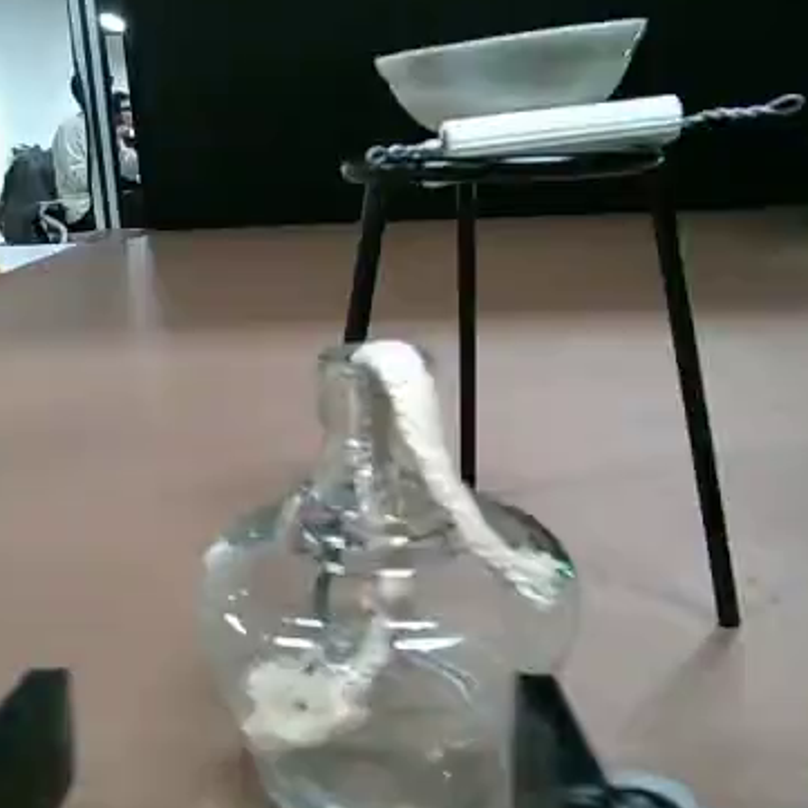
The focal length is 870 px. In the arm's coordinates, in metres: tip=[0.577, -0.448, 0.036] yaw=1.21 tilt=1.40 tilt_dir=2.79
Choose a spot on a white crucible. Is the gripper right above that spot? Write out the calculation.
White crucible: at (511, 68)
Where the gripper would land: (293, 692)
Offset right in the picture: about 0.052 m
Offset up in the picture: about 0.071 m
Picture right, in the arm's axes = (cos(yaw), sin(yaw)) = (cos(1.21), sin(1.21)) = (0.353, 0.936)
Picture up, in the arm's axes = (-sin(yaw), cos(yaw)) = (-0.936, 0.353)
Move = offset right * picture right + offset up * picture up = 0.052 * (0.353, 0.936) + 0.071 * (-0.936, 0.353) = (-0.048, 0.074) m
New position = tip + move = (0.577, -0.448) + (-0.048, 0.074) = (0.529, -0.374) m
Distance to move = sqrt((-0.048)^2 + 0.074^2) = 0.088 m
Lined up (within 0.02 m)? 0.088 >= 0.02, so no
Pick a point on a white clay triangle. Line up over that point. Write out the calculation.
White clay triangle: at (562, 130)
Where the gripper would land: (293, 692)
Offset right in the picture: about 0.062 m
Offset up in the picture: about 0.070 m
Picture right, in the arm's axes = (cos(yaw), sin(yaw)) = (cos(1.21), sin(1.21)) = (0.353, 0.936)
Picture up, in the arm's axes = (-sin(yaw), cos(yaw)) = (-0.936, 0.353)
Move = offset right * picture right + offset up * picture up = 0.062 * (0.353, 0.936) + 0.070 * (-0.936, 0.353) = (-0.044, 0.083) m
New position = tip + move = (0.577, -0.448) + (-0.044, 0.083) = (0.533, -0.365) m
Distance to move = sqrt((-0.044)^2 + 0.083^2) = 0.094 m
Lined up before the move (within 0.02 m)? 0.094 >= 0.02, so no
